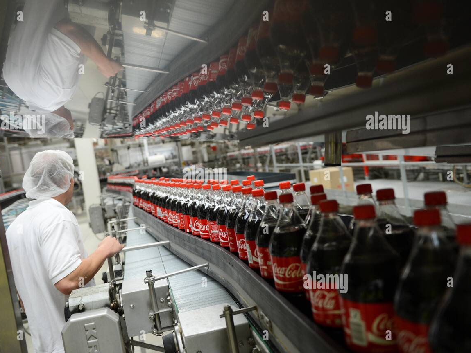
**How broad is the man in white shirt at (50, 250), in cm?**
53.1 cm, roughly.

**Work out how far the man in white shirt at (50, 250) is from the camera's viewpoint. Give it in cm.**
That's 203.0 cm.

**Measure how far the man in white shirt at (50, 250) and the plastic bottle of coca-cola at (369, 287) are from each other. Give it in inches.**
It comes to 58.2 in.

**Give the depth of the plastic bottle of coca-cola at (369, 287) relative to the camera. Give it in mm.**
Close to 1012 mm.

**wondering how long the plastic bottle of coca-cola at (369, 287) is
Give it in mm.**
close to 337 mm

